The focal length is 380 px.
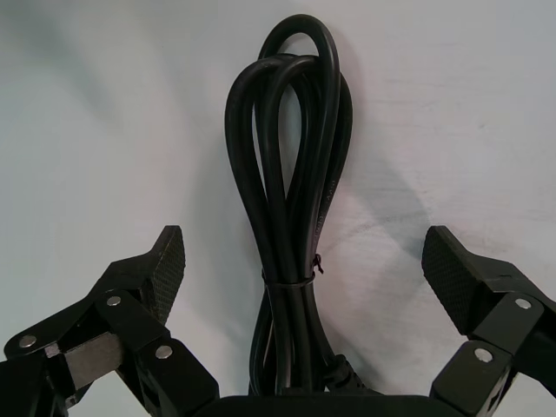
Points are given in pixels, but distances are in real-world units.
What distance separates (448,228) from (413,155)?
1.28 inches

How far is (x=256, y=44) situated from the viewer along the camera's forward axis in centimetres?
15.7

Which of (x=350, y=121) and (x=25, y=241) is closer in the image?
(x=350, y=121)

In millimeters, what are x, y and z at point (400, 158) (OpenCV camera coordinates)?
(49, -20, 149)

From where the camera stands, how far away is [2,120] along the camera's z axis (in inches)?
8.61

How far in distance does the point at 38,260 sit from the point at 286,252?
0.18 m

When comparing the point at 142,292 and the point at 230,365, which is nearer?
the point at 142,292

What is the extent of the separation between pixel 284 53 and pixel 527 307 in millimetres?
117

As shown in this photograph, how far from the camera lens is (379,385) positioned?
0.588 ft

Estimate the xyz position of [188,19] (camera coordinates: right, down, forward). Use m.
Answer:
(-0.039, -0.082, 0.165)

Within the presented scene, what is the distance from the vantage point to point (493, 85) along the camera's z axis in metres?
0.13

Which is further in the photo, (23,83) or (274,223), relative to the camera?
(23,83)

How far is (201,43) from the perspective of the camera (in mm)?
166

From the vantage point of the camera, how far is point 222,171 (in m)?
0.18

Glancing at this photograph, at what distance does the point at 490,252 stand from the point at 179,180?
0.465ft

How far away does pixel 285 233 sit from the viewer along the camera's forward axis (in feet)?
0.48

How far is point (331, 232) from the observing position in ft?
0.55
